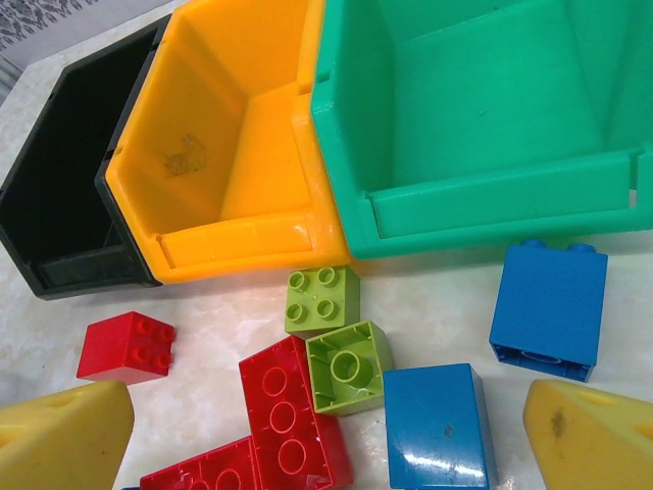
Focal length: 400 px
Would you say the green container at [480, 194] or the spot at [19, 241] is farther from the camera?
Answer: the spot at [19, 241]
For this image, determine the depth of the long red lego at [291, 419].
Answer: 17.3 centimetres
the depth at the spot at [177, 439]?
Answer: 21.6 centimetres
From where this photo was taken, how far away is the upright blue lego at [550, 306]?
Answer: 13.4 centimetres
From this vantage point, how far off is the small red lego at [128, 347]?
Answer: 21.9 centimetres
